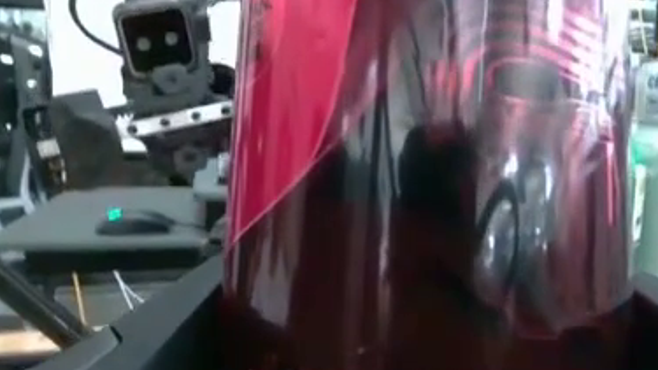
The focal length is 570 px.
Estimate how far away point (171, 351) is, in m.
0.071
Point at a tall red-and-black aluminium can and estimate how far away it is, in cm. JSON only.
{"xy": [425, 304], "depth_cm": 6.9}
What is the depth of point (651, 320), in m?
0.083
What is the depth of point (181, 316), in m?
0.077
